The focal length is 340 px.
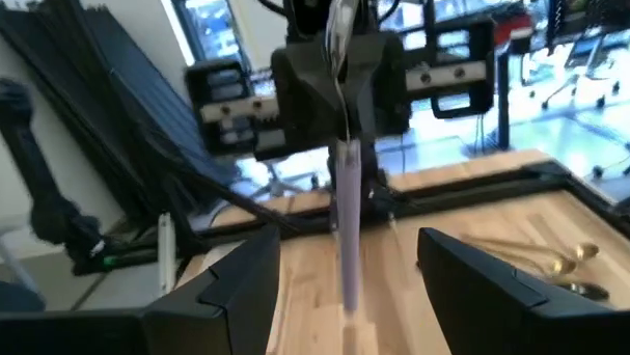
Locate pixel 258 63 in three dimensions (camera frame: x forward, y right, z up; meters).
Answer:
(3.025, -0.497, 1.016)

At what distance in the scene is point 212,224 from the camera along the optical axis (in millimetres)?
767

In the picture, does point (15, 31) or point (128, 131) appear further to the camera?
point (15, 31)

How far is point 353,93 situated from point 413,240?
475 mm

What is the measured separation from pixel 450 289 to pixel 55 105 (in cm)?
309.5

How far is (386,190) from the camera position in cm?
67.1

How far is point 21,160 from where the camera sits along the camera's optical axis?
1.977 feet

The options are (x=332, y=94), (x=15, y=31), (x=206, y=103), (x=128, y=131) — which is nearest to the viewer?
(x=332, y=94)

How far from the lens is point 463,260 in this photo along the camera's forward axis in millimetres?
78

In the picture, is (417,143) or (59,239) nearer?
(59,239)

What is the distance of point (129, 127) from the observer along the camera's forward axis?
1.891ft

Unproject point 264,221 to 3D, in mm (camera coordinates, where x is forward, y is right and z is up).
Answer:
(657, -98, -86)

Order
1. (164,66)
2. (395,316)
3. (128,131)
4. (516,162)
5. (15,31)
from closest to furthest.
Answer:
1. (395,316)
2. (128,131)
3. (516,162)
4. (15,31)
5. (164,66)

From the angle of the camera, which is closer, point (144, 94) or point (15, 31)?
point (15, 31)

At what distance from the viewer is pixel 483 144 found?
8.459ft

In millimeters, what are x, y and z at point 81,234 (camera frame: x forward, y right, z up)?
(702, -482, -117)

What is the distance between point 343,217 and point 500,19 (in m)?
2.551

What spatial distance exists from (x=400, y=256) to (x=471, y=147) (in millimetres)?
2318

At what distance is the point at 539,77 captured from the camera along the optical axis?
308.0 centimetres

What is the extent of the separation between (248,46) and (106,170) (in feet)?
5.075

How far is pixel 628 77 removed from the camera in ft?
9.273

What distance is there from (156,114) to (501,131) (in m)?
2.694

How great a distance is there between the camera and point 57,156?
2563 millimetres
